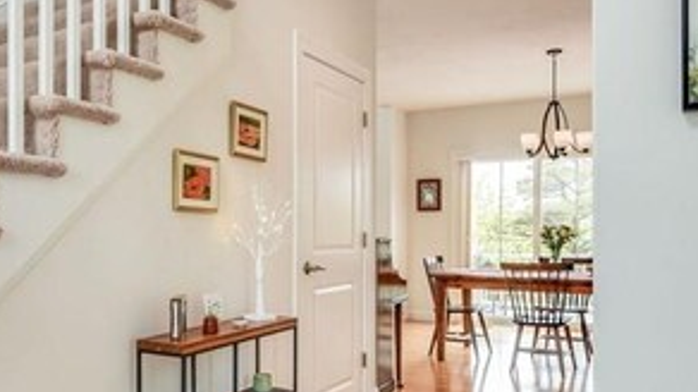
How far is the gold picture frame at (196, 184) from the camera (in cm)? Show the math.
Edge pixels: (195, 151), (195, 212)
Actual span: about 23.8 cm
Span in pixels = 212 - 151 = 61 px
Focal length: about 690 px
Distance from the camera = focal length * actual span / span in pixels = 690 * 23.8 / 61 = 269.2 cm
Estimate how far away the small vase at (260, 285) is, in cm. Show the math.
Edge pixels: (264, 250), (258, 321)
Actual span: about 30.7 cm
Span in pixels = sqrt((264 - 258)^2 + (321 - 250)^2) = 71 px
Distance from the camera = focal length * actual span / span in pixels = 690 * 30.7 / 71 = 298.4 cm
